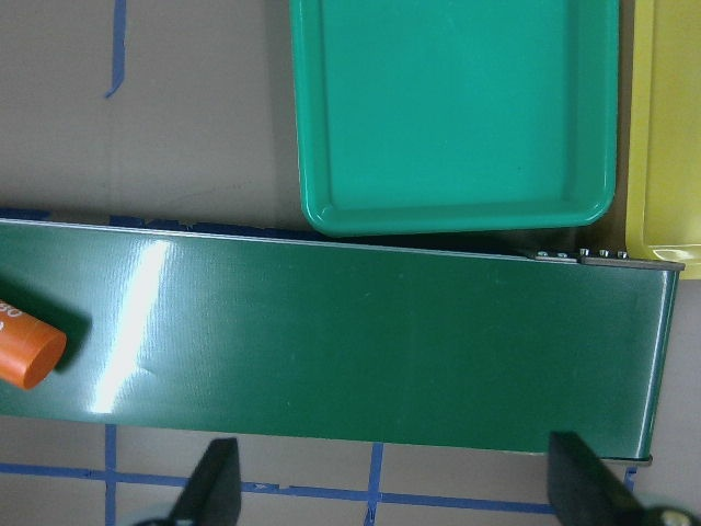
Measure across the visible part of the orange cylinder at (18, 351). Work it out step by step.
True size ≈ 4.6 cm
Edges: (5, 379), (35, 318)
Size in the image = √((35 - 5)² + (379 - 318)²) = 68 px
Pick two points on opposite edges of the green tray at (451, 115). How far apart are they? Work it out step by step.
True size ≈ 25.0 cm
Edges: (297, 117), (616, 117)
Size in the image = 616 - 297 = 319 px
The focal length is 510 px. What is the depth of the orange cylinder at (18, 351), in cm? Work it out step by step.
Depth = focal length × true size / size in the image = 510 × 4.6 / 68 = 34.5 cm
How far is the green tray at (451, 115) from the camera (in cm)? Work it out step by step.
Depth = focal length × true size / size in the image = 510 × 25.0 / 319 = 40.0 cm
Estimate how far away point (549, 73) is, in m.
0.42
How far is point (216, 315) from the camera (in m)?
0.38
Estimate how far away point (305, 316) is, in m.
0.38
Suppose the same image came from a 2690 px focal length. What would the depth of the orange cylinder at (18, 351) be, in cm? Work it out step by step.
Depth = focal length × true size / size in the image = 2690 × 4.6 / 68 = 182.0 cm
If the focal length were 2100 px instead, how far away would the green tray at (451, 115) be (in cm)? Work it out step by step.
Depth = focal length × true size / size in the image = 2100 × 25.0 / 319 = 164.6 cm
